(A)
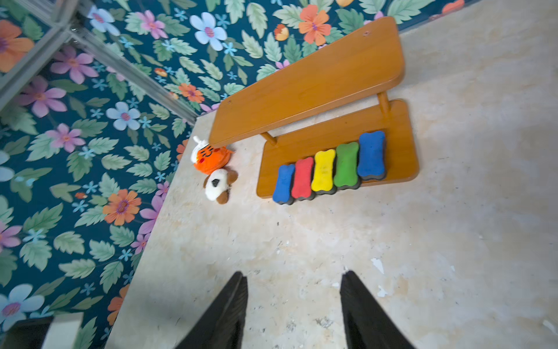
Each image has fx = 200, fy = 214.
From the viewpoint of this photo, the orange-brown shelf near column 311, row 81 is twenty-four centimetres away.
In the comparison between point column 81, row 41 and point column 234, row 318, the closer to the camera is point column 234, row 318.
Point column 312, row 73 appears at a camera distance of twenty-five centimetres.
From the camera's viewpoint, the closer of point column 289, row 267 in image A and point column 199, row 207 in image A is point column 289, row 267 in image A.
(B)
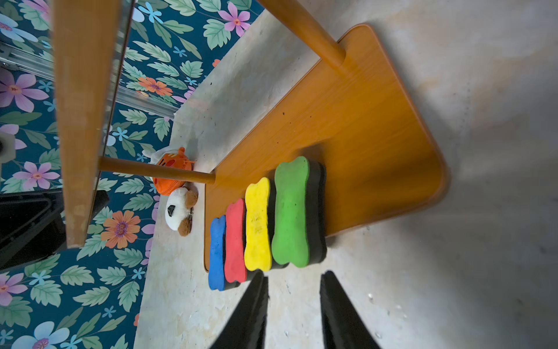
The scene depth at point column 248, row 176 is twenty-three centimetres.
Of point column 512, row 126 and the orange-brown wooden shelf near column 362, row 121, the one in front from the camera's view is point column 512, row 126.
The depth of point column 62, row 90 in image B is seven centimetres.
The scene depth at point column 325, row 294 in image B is eight centimetres.
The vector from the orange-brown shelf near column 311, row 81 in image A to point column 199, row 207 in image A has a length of forty-four centimetres.
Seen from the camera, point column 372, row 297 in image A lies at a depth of seven centimetres.
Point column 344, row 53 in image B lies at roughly sixteen centimetres from the camera.
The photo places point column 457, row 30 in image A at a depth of thirty-two centimetres.
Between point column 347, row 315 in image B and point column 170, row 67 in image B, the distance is sixty-two centimetres.
